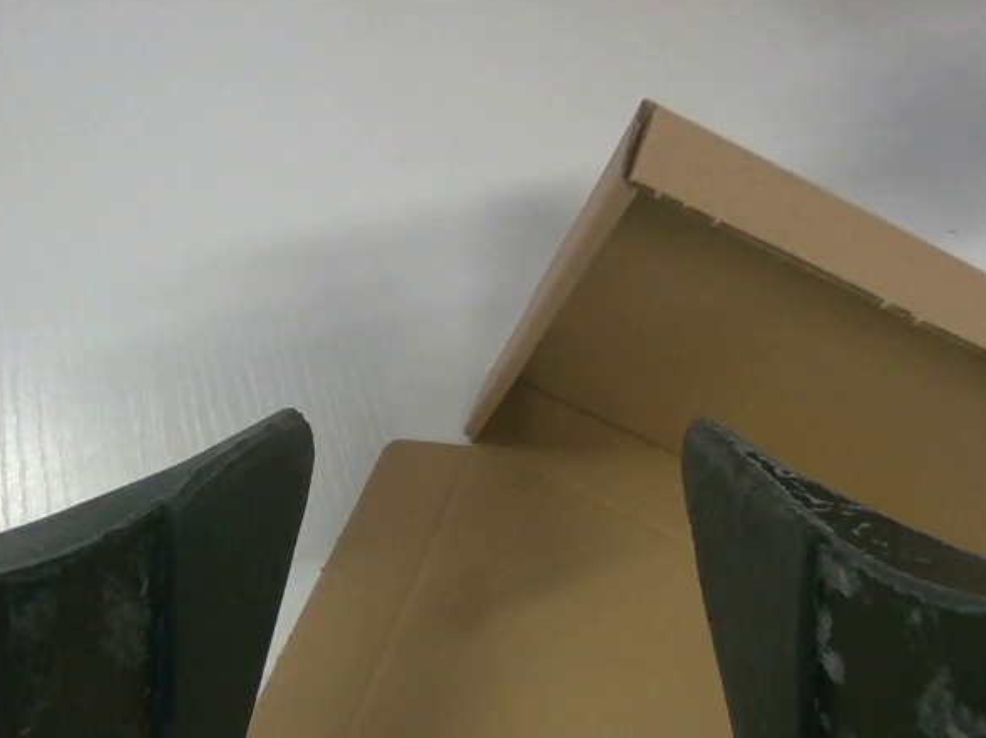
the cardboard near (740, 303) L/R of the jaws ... right
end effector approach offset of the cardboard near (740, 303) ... 50mm
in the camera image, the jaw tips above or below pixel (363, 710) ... above
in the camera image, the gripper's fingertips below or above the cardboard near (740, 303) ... below
